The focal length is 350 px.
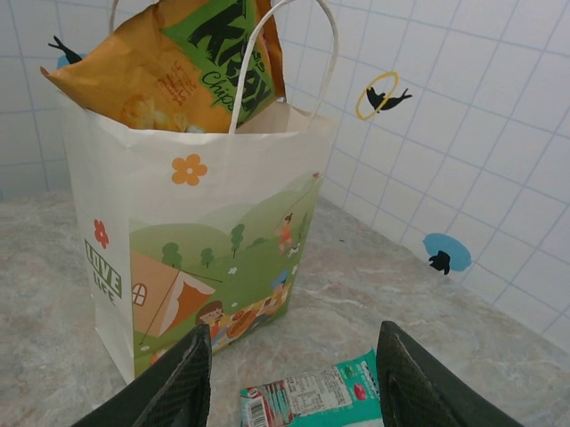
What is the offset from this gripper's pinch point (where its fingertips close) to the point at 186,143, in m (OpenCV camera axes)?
(-0.071, -0.082, 0.141)

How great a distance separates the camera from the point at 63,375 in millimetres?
347

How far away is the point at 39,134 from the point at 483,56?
74.4 cm

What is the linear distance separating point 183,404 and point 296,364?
1.206ft

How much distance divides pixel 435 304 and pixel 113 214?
486mm

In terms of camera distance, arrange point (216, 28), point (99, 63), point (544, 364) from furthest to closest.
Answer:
point (544, 364) → point (216, 28) → point (99, 63)

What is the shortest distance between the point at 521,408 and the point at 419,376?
1.578 ft

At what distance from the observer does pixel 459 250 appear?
2.031 ft

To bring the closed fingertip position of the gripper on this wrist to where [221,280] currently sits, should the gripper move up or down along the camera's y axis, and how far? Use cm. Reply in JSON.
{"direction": "down", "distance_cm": 2.7}

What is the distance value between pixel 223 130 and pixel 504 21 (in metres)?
0.464

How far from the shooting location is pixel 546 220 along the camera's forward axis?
1.686 feet

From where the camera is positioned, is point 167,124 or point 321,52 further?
point 321,52

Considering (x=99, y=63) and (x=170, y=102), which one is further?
(x=170, y=102)

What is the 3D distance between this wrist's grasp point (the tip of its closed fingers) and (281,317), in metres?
0.385

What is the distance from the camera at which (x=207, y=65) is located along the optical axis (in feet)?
0.829

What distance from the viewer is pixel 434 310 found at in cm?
53.6

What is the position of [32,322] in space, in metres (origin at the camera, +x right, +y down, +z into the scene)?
(-0.290, 0.123, 0.390)

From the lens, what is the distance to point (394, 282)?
576mm

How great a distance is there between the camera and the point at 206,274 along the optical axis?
309 millimetres

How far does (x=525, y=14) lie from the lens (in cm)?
47.3

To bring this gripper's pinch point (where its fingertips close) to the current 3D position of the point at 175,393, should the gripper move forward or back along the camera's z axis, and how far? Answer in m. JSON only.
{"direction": "back", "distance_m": 0.029}

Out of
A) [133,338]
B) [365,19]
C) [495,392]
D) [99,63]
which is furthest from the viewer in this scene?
[365,19]

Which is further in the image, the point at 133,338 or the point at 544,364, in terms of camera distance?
the point at 544,364

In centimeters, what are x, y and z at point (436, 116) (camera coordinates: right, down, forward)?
(25.2, -16.5, 58.8)

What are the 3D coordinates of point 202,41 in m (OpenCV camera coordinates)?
(-0.060, -0.120, 0.241)

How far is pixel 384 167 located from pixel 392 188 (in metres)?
0.043

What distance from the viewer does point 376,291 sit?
1.795ft
